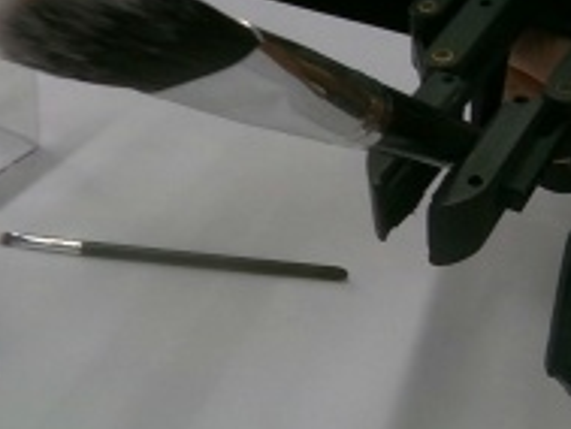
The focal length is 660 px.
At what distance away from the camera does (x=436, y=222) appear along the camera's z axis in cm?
15.2

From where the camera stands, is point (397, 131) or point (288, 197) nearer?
point (397, 131)

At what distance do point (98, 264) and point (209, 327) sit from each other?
0.057m

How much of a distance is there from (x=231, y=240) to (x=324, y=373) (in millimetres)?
80

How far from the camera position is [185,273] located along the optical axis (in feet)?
0.899

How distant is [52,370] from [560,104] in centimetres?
17.7

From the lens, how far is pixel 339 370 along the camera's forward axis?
0.248m

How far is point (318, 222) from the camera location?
1.045ft

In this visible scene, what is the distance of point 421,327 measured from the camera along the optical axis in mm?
273

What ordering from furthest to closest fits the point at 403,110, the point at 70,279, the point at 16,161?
the point at 16,161 → the point at 70,279 → the point at 403,110

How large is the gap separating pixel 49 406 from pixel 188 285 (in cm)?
7.8

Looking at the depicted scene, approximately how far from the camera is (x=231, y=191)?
12.82 inches

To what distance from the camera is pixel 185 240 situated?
291 millimetres

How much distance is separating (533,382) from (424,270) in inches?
2.59

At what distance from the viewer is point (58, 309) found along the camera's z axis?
0.245 m

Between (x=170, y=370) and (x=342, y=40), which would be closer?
(x=170, y=370)

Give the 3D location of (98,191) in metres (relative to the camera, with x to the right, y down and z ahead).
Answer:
(-0.091, -0.011, 0.308)

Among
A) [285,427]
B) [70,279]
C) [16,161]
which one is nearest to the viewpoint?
[285,427]

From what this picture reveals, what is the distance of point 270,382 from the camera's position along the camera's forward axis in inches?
9.33

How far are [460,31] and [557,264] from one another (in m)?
0.173

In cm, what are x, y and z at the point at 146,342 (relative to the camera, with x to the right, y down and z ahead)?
(-5.2, 4.8, 24.0)

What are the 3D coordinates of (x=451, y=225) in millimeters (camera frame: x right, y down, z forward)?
(36, 2, 152)

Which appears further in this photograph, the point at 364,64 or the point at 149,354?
the point at 364,64
